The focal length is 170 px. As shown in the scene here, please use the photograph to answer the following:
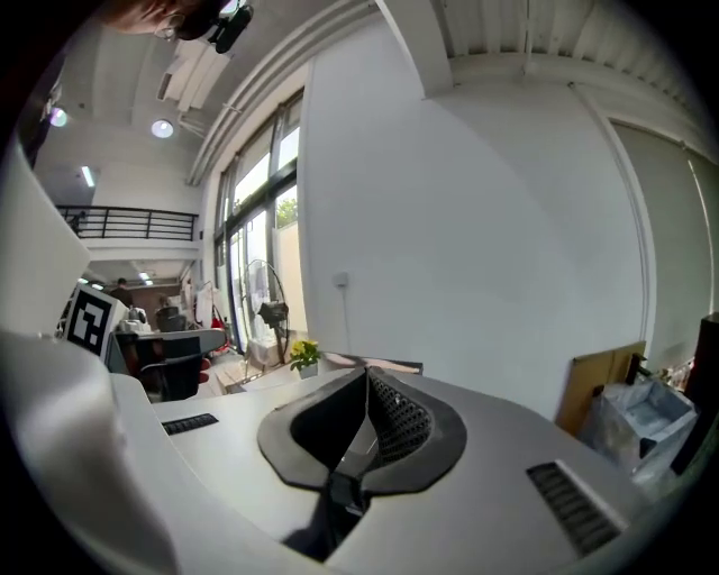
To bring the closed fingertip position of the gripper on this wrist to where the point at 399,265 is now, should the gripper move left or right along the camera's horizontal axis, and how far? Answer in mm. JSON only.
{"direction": "right", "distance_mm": 192}

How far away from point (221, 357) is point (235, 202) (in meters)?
2.970

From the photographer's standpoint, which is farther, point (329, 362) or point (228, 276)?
point (228, 276)

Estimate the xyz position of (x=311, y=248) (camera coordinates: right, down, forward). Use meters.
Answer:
(-0.412, -0.293, 1.247)

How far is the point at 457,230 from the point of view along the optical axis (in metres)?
0.760

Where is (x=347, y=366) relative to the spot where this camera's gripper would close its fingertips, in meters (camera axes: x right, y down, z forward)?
(-0.070, 0.284, 0.572)

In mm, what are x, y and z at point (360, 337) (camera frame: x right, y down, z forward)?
(-38, 330, 1084)

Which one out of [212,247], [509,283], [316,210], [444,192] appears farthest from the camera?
[212,247]

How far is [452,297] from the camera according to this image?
0.794 meters

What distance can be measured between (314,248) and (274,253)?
1119mm

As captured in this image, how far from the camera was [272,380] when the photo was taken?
585mm

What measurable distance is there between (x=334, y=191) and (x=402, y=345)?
1124 mm

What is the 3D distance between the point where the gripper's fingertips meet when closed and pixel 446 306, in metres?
0.817

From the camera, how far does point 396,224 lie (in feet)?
3.001

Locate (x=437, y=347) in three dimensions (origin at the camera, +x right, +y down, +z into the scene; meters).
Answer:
(0.382, 0.323, 0.841)

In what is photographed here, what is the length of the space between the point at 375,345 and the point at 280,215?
2.040 meters

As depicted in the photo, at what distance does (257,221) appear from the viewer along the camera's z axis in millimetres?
2281

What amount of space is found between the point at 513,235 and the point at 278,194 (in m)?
2.597

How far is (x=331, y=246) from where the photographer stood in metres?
1.147

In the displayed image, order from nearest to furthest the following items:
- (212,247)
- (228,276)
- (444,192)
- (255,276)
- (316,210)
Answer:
(444,192) < (316,210) < (255,276) < (228,276) < (212,247)

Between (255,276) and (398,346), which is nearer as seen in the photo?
(398,346)

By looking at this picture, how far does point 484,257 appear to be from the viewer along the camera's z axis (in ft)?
2.323

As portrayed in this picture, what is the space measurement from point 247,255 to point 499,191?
3.162m

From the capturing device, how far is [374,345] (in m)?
1.033

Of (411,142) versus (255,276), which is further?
(255,276)

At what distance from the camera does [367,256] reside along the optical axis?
3.337 feet

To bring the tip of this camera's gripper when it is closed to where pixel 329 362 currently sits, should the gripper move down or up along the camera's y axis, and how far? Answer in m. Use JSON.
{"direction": "down", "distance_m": 0.296}
